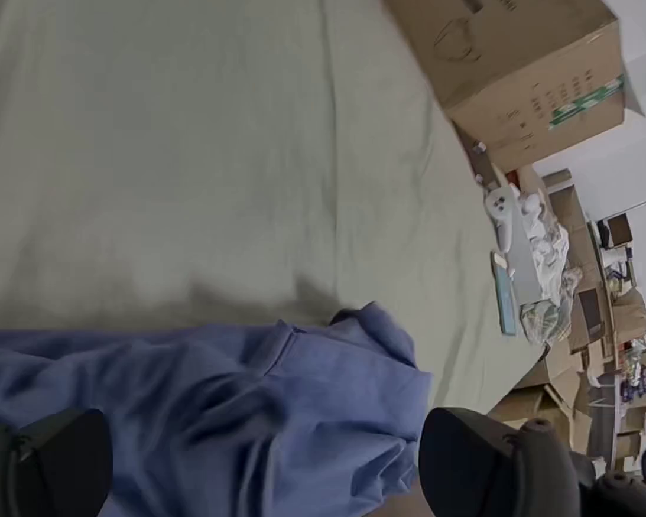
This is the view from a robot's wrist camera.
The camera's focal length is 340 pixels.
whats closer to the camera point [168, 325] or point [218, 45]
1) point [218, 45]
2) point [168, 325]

2

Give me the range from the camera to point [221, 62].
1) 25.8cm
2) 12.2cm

1

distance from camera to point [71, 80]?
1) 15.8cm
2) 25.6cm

1

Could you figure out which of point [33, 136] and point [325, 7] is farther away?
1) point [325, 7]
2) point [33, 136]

1

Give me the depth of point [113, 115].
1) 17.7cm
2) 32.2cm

1

